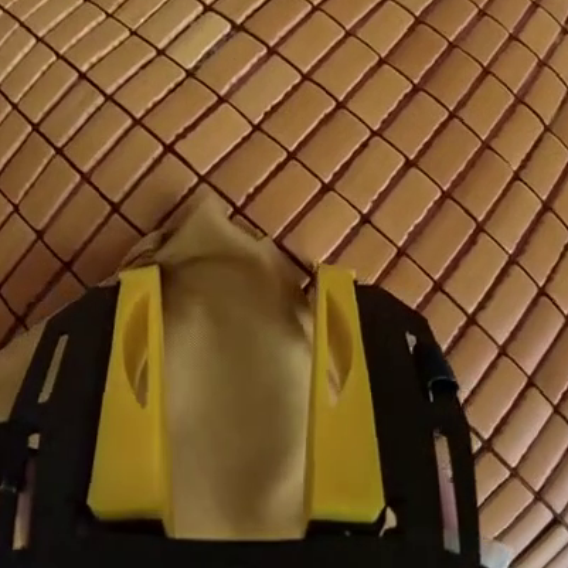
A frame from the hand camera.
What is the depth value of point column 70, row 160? roughly 0.168 m
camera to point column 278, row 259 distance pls roughly 0.167 m
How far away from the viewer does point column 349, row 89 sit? roughly 0.177 m
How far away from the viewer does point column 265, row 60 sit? roughly 0.176 m
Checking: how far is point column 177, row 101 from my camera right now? roughly 0.172 m
